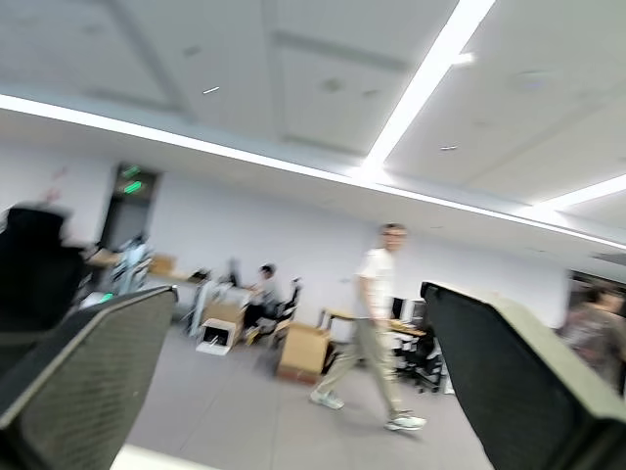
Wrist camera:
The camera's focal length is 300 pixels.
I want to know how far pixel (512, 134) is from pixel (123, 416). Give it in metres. roughly 2.77 m
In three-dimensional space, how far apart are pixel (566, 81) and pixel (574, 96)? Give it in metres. roughly 0.15 m
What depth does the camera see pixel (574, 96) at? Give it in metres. roughly 1.76 m
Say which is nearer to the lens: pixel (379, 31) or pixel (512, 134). pixel (379, 31)
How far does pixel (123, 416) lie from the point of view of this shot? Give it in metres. roughly 0.07 m
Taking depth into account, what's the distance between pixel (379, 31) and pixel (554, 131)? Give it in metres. roughly 1.43 m
